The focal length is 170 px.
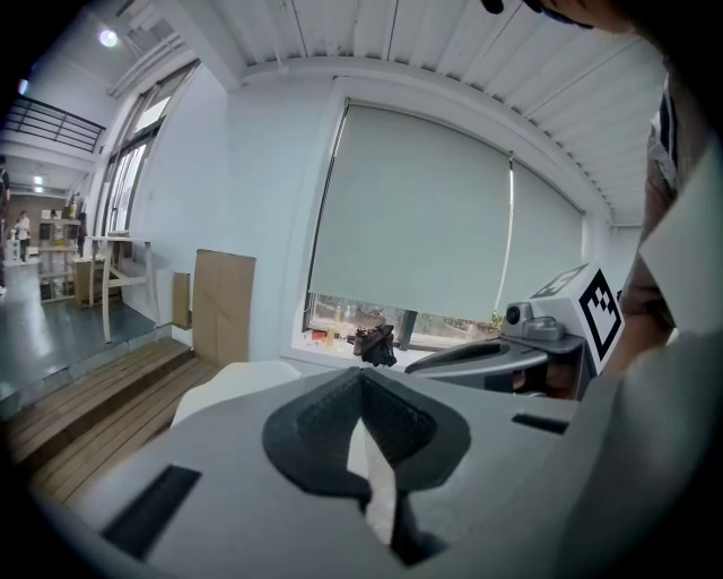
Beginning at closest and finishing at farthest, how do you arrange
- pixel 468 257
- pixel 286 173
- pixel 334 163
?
pixel 286 173 < pixel 334 163 < pixel 468 257

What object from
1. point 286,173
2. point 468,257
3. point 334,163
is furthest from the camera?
point 468,257

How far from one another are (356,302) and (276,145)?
4.964 feet

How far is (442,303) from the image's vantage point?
143.8 cm

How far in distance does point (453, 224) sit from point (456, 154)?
73.3cm

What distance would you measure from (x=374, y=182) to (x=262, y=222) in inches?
37.18

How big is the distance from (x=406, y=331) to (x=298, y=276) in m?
1.04

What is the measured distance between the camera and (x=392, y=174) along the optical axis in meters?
1.28

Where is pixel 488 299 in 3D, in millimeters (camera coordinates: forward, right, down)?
(1451, 1266, 109)

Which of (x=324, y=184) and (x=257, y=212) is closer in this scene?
(x=257, y=212)

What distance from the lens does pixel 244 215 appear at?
1.10 m

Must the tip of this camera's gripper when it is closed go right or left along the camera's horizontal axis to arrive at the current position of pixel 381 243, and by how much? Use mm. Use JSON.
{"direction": "right", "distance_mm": 163}

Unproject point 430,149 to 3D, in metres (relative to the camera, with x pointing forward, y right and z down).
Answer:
(1.250, 0.651, -1.276)

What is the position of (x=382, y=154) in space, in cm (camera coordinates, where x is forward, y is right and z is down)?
(125.5, 19.2, -116.6)

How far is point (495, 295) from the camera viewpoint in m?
1.45

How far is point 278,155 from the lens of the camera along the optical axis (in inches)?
41.22

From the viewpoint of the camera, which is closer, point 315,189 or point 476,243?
point 315,189

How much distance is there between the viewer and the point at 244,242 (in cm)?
112.3

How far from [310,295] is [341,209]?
77.5 cm

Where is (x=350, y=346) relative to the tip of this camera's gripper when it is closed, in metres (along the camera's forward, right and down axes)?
(1.312, -0.090, 0.452)

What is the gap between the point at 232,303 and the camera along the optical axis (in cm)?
115.0

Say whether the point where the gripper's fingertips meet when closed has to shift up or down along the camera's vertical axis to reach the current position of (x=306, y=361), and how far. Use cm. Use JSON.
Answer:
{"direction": "down", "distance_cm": 52.0}

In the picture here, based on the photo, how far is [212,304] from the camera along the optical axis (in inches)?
44.90

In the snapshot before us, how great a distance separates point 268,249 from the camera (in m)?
1.14

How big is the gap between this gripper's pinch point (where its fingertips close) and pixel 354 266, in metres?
1.28

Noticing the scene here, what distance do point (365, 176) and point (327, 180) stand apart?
323 millimetres

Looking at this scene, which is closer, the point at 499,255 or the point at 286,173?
the point at 286,173
